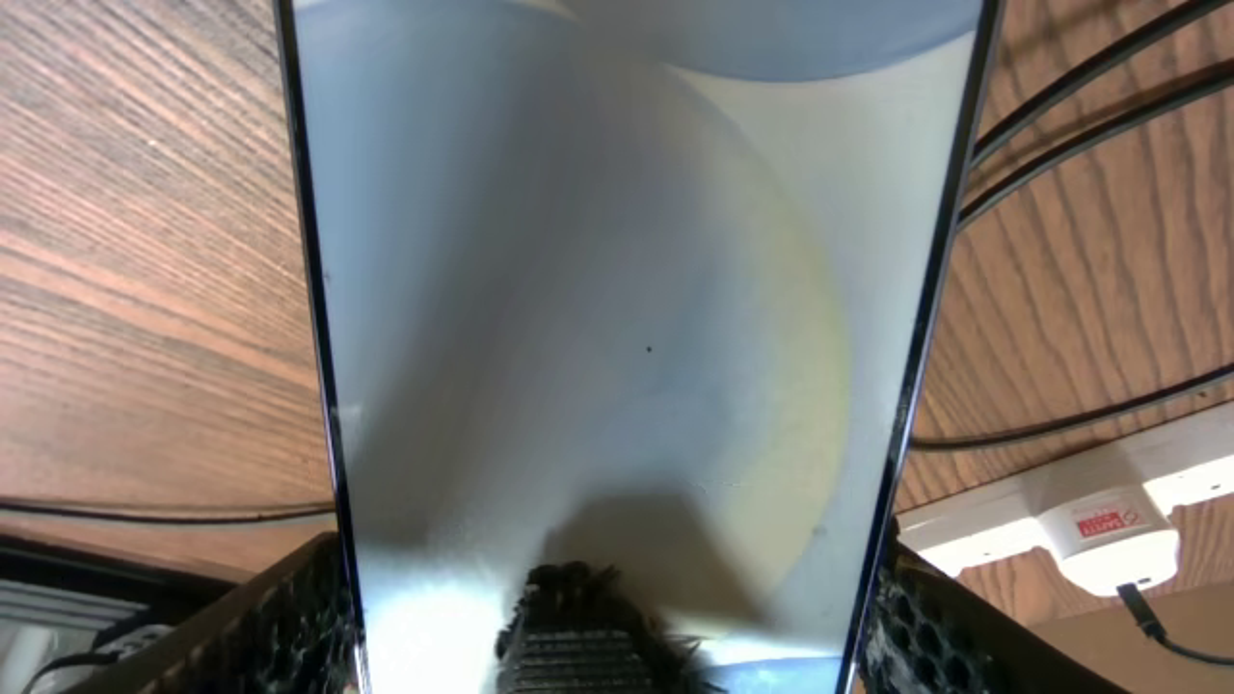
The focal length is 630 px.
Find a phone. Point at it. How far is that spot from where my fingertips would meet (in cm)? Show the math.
Where the fingertips would meet: pixel (612, 569), depth ≈ 9.5 cm
Phone: pixel (631, 186), depth ≈ 6.9 cm
Forward = object depth - fingertip depth = 6.9 - 9.5 = -2.6 cm
Right of the fingertips ≈ 0.2 cm
Down from the fingertips ≈ -5.2 cm
Distance = sqrt(forward^2 + right^2 + down^2) = sqrt((-2.6)^2 + 0.2^2 + (-5.2)^2) = 5.8 cm
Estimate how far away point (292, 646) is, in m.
0.075
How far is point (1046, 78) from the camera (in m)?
0.153
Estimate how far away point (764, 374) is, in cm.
7.6
